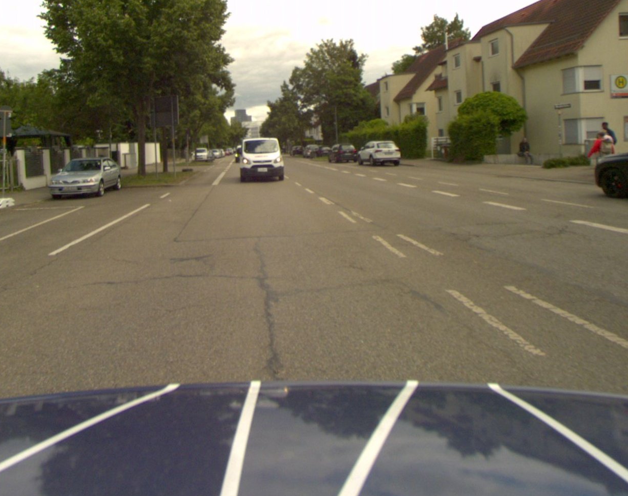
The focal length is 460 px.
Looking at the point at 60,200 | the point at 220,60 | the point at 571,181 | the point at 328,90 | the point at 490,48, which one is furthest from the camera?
the point at 328,90

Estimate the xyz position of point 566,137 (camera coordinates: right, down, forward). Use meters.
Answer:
(13.94, -6.34, 27.24)

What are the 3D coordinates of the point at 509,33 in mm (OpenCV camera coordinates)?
(12132, -13443, 28681)

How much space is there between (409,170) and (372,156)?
16.3 ft

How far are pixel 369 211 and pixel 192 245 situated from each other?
509cm

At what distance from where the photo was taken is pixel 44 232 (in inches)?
376

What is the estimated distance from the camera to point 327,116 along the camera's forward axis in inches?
2411

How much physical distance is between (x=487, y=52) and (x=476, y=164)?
9.88m

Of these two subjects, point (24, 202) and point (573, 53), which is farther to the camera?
point (573, 53)

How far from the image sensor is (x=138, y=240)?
28.3 ft

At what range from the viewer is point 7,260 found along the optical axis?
7.12m

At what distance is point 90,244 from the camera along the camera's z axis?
828cm

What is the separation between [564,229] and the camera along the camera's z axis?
30.5 ft

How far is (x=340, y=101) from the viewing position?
57.6m

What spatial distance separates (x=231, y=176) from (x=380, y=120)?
26.0 meters

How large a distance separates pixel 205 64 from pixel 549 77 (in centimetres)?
2061

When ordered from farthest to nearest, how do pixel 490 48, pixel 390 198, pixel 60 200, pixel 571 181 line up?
pixel 490 48
pixel 571 181
pixel 60 200
pixel 390 198

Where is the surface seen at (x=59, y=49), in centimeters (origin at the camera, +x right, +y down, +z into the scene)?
(-1057, -806, 1690)

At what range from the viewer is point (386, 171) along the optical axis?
1035 inches

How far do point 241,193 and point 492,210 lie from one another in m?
8.42

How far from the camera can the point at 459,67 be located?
35083 mm

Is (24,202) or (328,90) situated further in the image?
(328,90)

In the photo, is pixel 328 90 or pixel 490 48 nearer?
pixel 490 48
